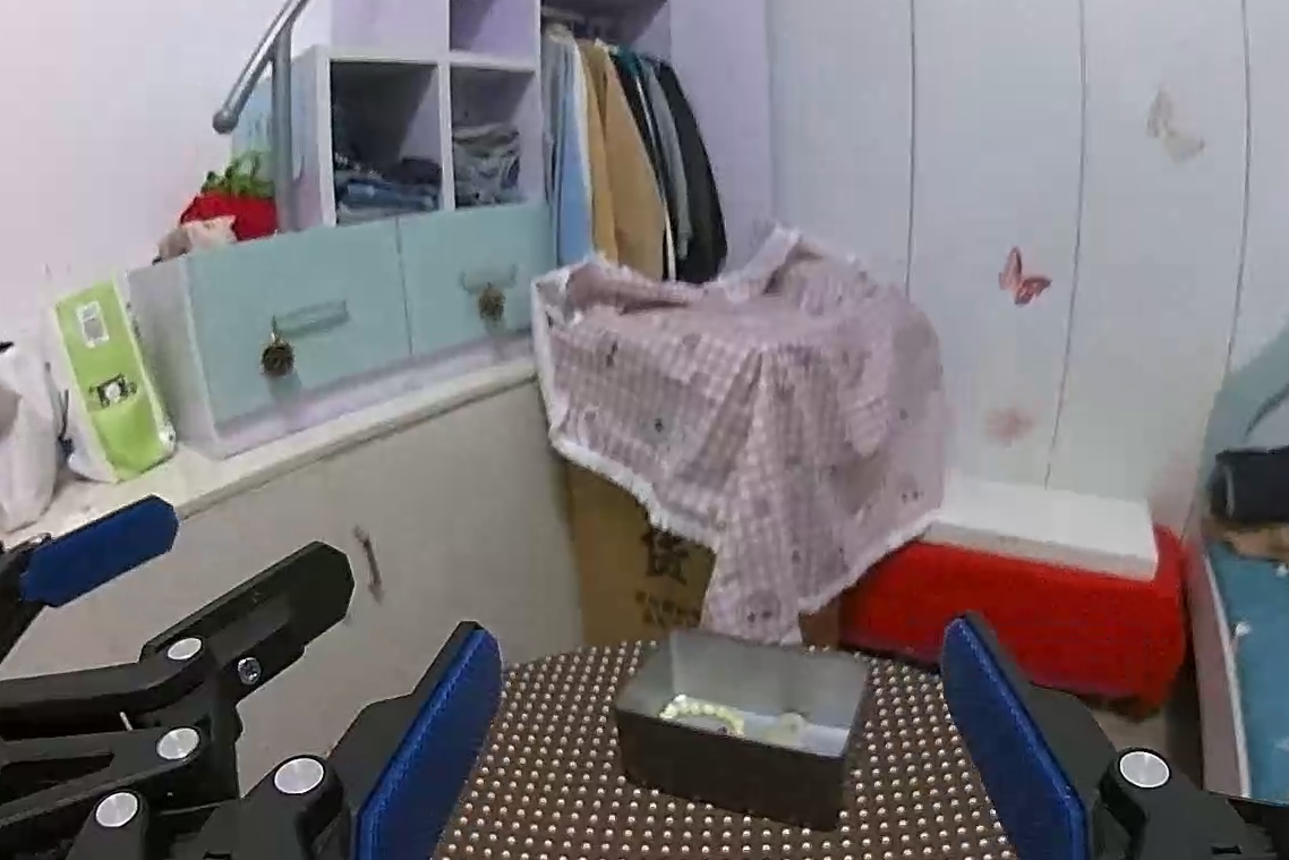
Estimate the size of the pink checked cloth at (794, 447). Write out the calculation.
Real size ≈ 71.7 cm
Endpoints: (652, 280), (884, 553)
Size in pixels = √((884 - 652)² + (553 - 280)²) = 358 px
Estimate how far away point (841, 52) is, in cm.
147.7
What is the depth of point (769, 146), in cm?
159.9
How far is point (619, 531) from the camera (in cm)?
131.4
